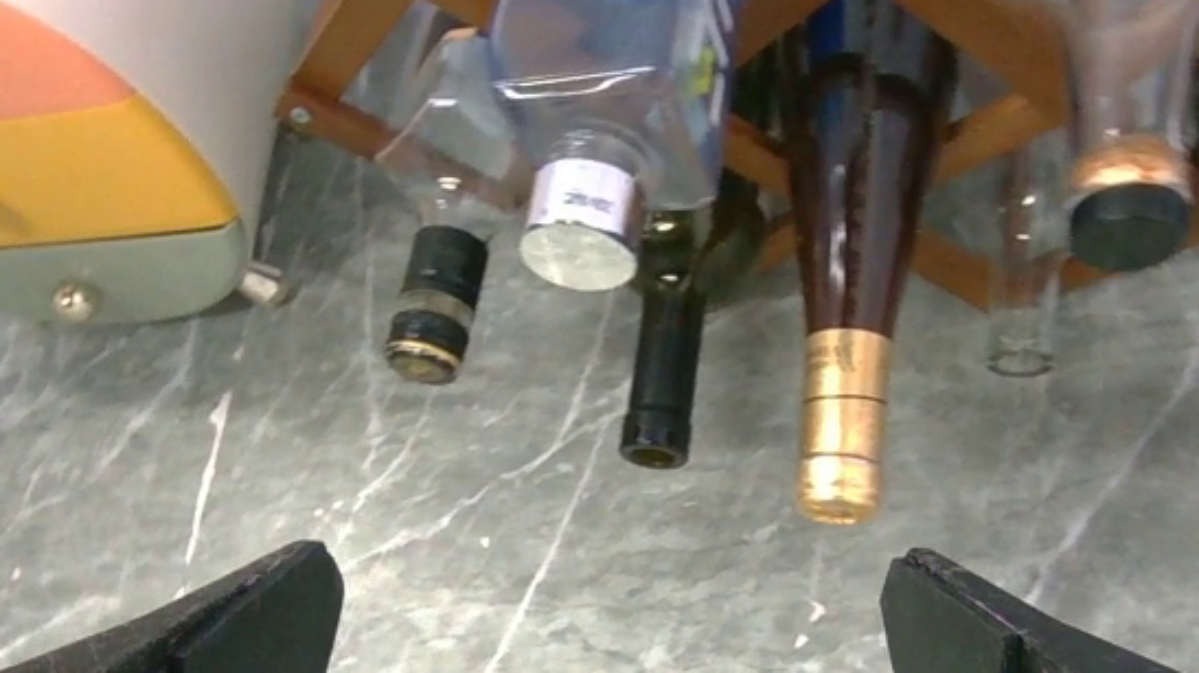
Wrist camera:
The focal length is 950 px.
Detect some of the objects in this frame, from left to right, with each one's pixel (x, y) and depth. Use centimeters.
1. clear glass bottle: [454, 154]; 35.9 cm
2. dark green wine bottle: [687, 261]; 40.9 cm
3. clear glass bottle: [1029, 255]; 41.8 cm

